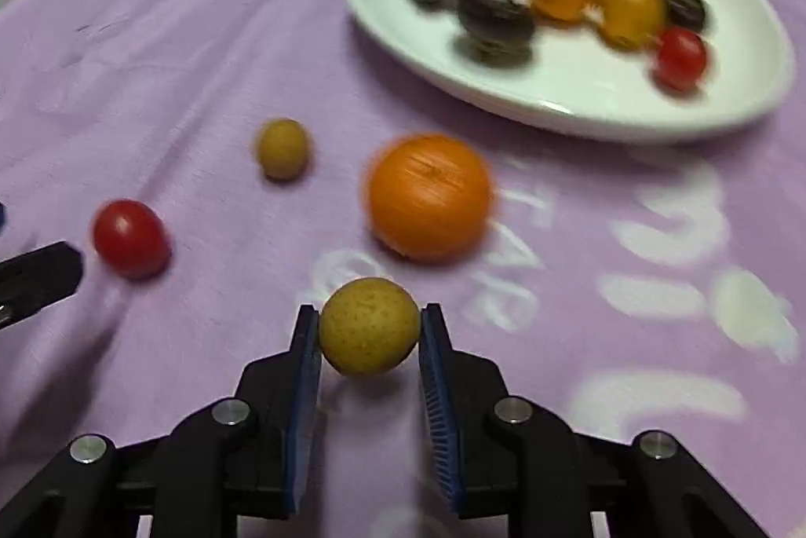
Taking image rows numbered from the bottom, is the row of the small yellow-brown round fruit at 369,321 minus the row of the orange at 429,190 negative or positive?
Negative

Reading the photo row by row from the bottom, which of the orange at 429,190 or the small yellow-brown round fruit at 369,321 would you reach first?
The small yellow-brown round fruit

